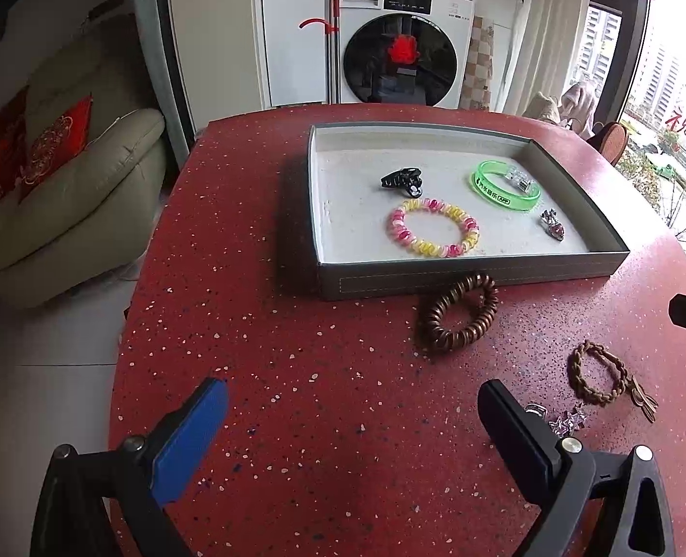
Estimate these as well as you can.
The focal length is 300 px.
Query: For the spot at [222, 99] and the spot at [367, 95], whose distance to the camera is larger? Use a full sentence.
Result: Between the spot at [222, 99] and the spot at [367, 95], the one lying at greater depth is the spot at [367, 95].
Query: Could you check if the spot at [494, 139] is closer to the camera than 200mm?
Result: No.
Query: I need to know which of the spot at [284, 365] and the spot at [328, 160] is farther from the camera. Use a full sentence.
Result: Of the spot at [284, 365] and the spot at [328, 160], the one farther from the camera is the spot at [328, 160].
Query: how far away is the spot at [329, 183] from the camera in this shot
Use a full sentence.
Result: The camera is separated from the spot at [329, 183] by 279mm.
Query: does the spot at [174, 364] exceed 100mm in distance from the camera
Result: Yes.
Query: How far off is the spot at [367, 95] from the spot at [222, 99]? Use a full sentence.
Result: As the crow flies, the spot at [222, 99] to the spot at [367, 95] is 626mm.
